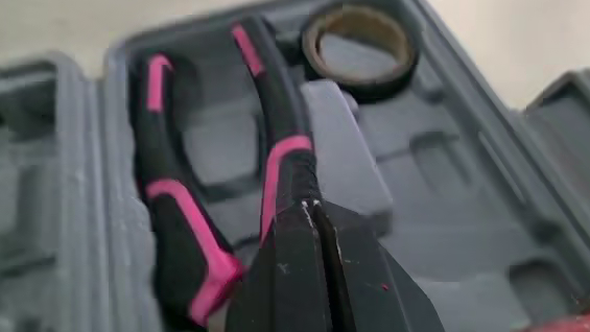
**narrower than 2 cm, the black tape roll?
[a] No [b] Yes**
[a]

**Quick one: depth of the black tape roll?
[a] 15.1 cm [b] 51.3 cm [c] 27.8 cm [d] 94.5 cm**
[a]

